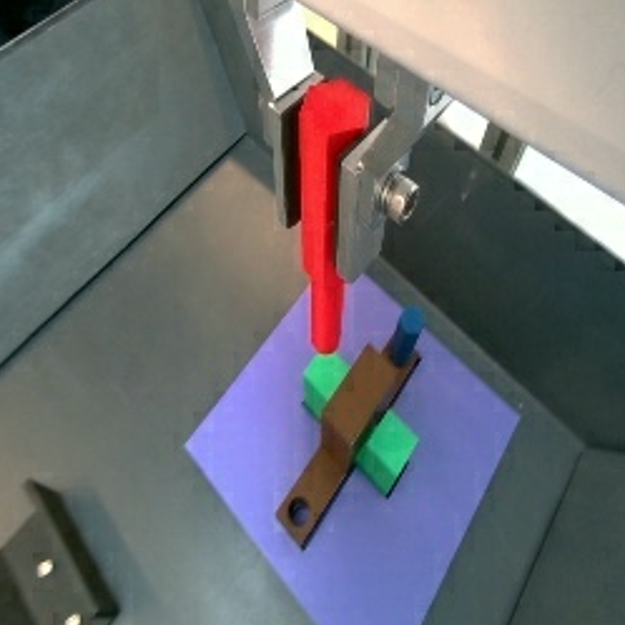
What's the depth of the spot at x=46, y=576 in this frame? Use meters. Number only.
0.370
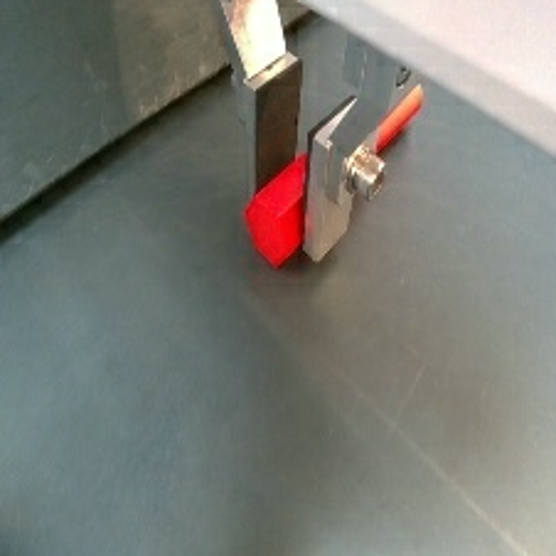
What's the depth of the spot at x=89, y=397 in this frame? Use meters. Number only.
0.120
